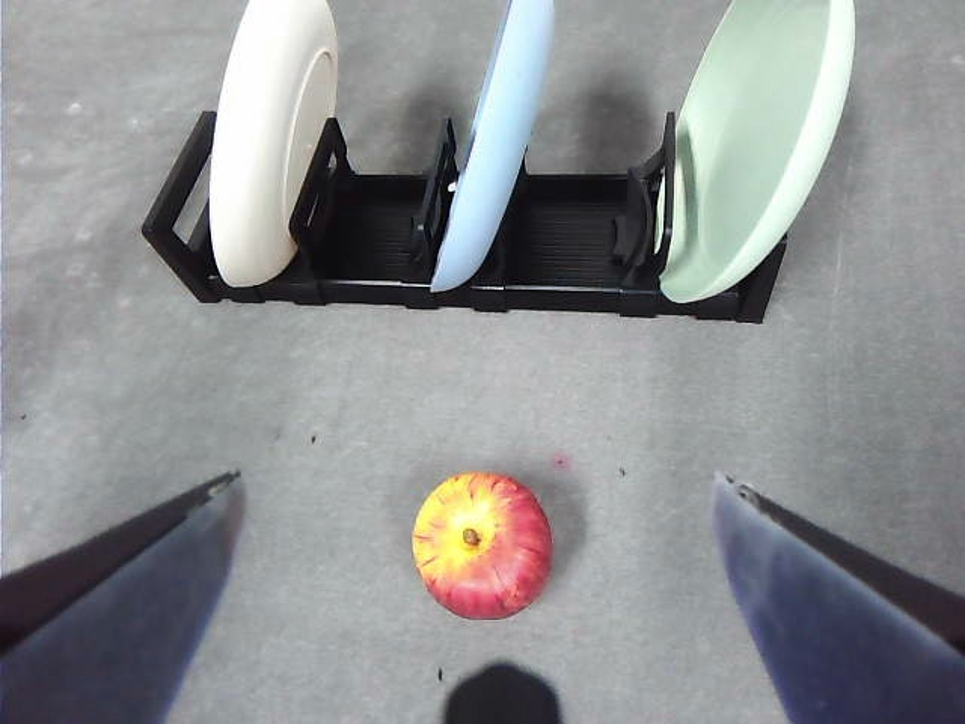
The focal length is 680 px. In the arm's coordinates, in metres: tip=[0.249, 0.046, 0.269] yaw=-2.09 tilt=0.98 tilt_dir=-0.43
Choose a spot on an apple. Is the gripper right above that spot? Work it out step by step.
Apple: pixel (480, 545)
Where the gripper would land: (552, 701)
Gap right in the picture ≈ -0.030 m
Gap up in the picture ≈ 0.060 m
Picture right, in the arm's axes = (cos(yaw), sin(yaw)) = (cos(-2.09), sin(-2.09)) = (-0.496, -0.868)
Picture up, in the arm's axes = (-sin(yaw), cos(yaw)) = (0.868, -0.496)
Move = gap right × picture right + gap up × picture up = -0.030 × (-0.496, -0.868) + 0.060 × (0.868, -0.496) = (0.067, -0.004) m
New position = tip + move = (0.249, 0.046) + (0.067, -0.004) = (0.316, 0.042) m
Distance to move = √(0.067² + (-0.004)²) = 0.067 m
Lined up (within 0.02 m)? 0.067 ≥ 0.02, so no
